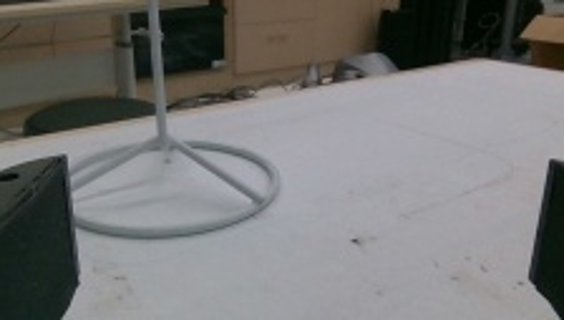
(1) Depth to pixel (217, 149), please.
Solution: around 0.388 m
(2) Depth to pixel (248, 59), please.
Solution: around 3.133 m
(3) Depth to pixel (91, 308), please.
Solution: around 0.217 m
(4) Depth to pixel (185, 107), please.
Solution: around 2.885 m
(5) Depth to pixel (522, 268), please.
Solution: around 0.255 m
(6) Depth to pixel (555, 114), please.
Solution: around 0.491 m
